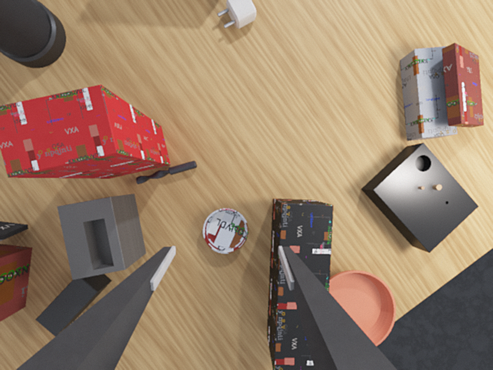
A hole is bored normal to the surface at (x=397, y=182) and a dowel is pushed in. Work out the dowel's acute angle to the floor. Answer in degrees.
90

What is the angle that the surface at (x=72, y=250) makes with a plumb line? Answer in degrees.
90

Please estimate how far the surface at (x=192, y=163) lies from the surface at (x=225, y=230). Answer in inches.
4

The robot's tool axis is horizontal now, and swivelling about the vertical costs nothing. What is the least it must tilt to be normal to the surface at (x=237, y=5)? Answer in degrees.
90

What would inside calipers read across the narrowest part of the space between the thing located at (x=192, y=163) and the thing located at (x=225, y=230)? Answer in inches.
3

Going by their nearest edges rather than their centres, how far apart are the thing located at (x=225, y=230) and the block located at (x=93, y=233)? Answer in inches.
4

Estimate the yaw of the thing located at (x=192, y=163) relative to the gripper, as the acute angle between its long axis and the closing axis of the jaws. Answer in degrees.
17

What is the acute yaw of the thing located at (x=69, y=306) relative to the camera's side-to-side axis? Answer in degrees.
47

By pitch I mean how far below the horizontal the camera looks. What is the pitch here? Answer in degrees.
88

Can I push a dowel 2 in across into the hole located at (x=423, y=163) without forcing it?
No.

